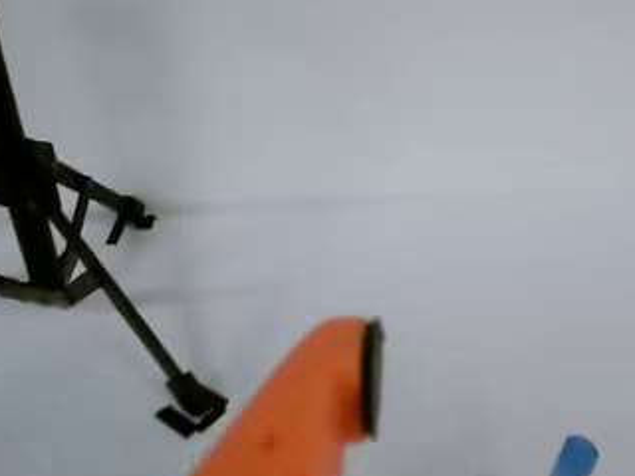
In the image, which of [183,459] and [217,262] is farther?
[217,262]

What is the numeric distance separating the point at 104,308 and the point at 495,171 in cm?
25.0

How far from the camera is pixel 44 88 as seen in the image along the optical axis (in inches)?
16.26

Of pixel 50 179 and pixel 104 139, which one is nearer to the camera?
pixel 50 179

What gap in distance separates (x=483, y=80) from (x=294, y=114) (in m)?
0.12

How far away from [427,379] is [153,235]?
201mm

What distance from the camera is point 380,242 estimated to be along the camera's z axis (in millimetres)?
430

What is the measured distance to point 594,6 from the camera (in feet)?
1.29

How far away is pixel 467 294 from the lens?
38.8cm

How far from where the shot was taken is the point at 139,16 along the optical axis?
0.39 meters

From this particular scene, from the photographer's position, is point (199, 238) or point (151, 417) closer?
point (151, 417)

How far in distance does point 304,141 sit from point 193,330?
0.13m

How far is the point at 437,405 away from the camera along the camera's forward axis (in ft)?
1.07

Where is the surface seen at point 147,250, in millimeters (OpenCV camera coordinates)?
(-98, 6, 434)

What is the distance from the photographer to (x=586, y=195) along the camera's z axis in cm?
45.7

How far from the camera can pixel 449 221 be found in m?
0.45

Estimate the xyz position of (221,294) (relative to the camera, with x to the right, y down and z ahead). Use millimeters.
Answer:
(-52, 30, 398)

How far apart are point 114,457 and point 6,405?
6.2cm

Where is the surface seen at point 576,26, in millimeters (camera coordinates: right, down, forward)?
(163, -135, 400)

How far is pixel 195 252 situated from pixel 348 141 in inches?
4.49

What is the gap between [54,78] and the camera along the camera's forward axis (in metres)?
0.41
